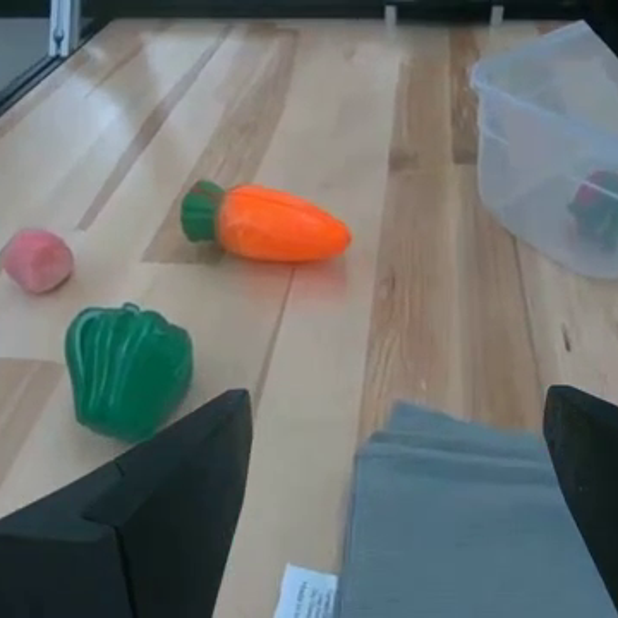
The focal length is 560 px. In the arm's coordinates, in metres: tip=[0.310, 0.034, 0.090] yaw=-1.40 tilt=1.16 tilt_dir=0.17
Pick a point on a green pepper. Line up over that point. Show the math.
Green pepper: at (129, 351)
Where the gripper would land: (379, 584)
Error right in the image ≈ -0.095 m
Error up in the image ≈ 0.079 m
Image right, in the arm's axes = (cos(yaw), sin(yaw)) = (cos(-1.40), sin(-1.40)) = (0.170, -0.985)
Image up, in the arm's axes = (-sin(yaw), cos(yaw)) = (0.985, 0.170)
Move = error right * image right + error up * image up = -0.095 * (0.170, -0.985) + 0.079 * (0.985, 0.170) = (0.062, 0.107) m
Goal = tip + move = (0.310, 0.034) + (0.062, 0.107) = (0.372, 0.141) m
Length of the move = sqrt(0.062^2 + 0.107^2) = 0.124 m
Lined up before the move (within 0.02 m)? 0.124 >= 0.02, so no
